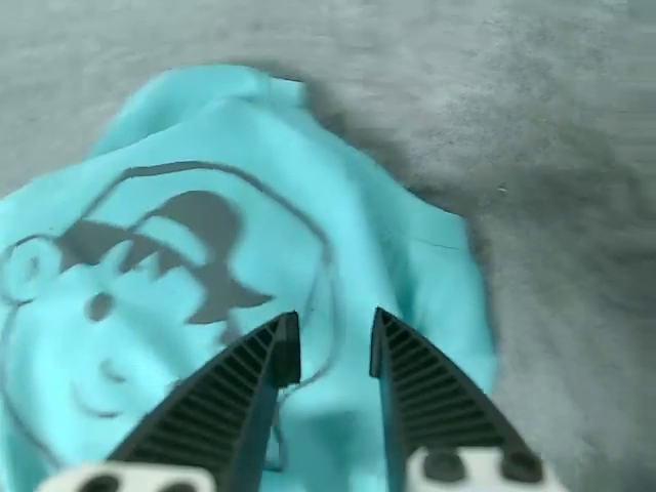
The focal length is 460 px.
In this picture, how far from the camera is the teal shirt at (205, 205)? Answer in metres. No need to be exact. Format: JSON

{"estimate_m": 0.19}

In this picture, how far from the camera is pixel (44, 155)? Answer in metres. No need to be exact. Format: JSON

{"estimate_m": 0.32}

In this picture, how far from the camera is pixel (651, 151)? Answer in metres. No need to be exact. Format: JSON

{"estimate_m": 0.23}

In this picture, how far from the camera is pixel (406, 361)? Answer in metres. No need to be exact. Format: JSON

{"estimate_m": 0.11}

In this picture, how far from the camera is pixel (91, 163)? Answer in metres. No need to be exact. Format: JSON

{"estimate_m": 0.20}

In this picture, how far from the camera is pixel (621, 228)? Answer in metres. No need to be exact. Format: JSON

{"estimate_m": 0.23}

